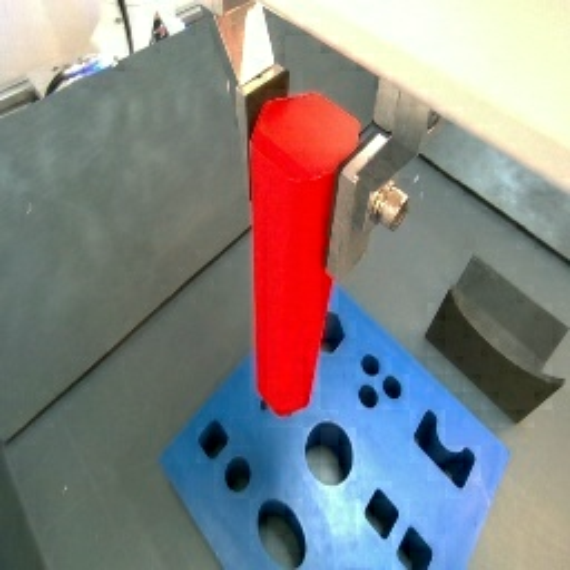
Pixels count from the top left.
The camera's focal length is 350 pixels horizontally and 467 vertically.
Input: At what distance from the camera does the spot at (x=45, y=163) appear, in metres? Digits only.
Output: 0.339
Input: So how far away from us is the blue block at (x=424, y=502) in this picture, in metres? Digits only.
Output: 0.296
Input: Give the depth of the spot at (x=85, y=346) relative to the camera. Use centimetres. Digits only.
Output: 38.8
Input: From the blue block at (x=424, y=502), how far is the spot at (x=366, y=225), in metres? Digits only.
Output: 0.246
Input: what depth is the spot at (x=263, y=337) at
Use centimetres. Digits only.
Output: 19.2
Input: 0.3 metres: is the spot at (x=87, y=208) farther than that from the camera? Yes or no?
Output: yes
